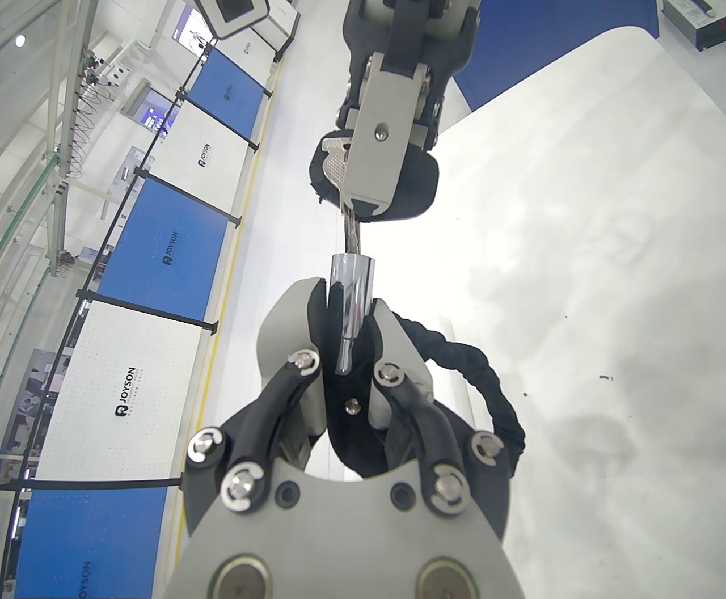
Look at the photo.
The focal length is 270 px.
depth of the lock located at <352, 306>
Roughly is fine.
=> Around 11 centimeters.
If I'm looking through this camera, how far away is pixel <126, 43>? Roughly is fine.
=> Around 400 centimeters.
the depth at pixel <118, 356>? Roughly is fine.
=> Around 242 centimeters.
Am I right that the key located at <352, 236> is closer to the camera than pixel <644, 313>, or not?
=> Yes.
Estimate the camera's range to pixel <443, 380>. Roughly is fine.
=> Around 37 centimeters.
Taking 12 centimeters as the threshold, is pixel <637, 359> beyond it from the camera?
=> Yes.
